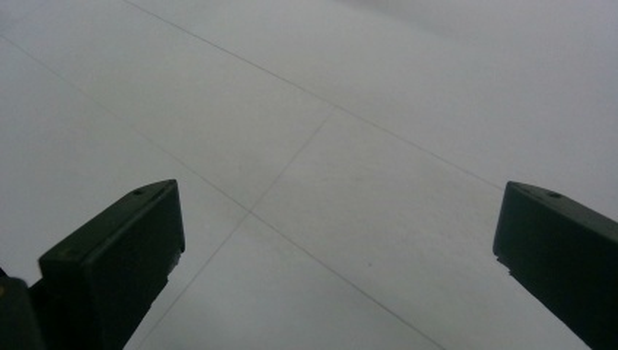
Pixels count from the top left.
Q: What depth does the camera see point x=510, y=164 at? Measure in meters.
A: About 0.189 m
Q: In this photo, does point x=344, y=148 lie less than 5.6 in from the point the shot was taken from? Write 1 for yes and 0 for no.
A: 0
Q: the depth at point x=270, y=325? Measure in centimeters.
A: About 15.9 cm
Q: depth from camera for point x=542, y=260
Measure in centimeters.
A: About 7.7 cm
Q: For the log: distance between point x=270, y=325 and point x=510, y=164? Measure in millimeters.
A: About 166 mm
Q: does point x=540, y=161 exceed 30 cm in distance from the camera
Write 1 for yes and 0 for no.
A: 0
